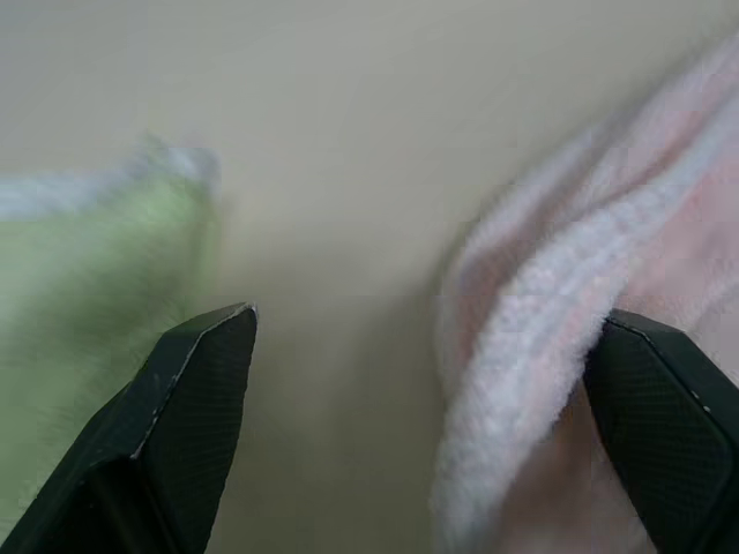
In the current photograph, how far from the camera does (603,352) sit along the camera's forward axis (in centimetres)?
7.8

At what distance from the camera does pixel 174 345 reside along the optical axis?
7.1 cm

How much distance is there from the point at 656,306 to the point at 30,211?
168 mm

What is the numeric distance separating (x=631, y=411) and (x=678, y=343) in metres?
0.013

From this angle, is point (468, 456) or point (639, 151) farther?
point (639, 151)

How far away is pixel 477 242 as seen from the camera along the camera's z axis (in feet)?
0.394

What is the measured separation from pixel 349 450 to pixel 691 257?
0.283 feet

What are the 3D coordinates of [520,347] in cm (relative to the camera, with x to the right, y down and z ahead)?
(2.5, 1.2, 7.6)

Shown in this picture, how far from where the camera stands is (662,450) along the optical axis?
6.8 centimetres

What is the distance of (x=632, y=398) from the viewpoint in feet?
0.244

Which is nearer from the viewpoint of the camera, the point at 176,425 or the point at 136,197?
the point at 176,425

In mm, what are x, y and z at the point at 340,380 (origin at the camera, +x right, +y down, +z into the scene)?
(-7, 25, 113)

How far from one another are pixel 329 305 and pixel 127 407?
7.0cm

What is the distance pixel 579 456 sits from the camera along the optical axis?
0.083 metres

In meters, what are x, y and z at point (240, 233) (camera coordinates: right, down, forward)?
(-0.042, -0.015, 0.147)

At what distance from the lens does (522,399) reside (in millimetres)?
75

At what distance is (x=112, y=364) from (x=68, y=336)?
0.046 feet

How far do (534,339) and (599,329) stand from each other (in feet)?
0.042

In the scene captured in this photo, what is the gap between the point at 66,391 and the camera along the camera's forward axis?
0.341 feet

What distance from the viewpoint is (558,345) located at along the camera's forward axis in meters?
0.078
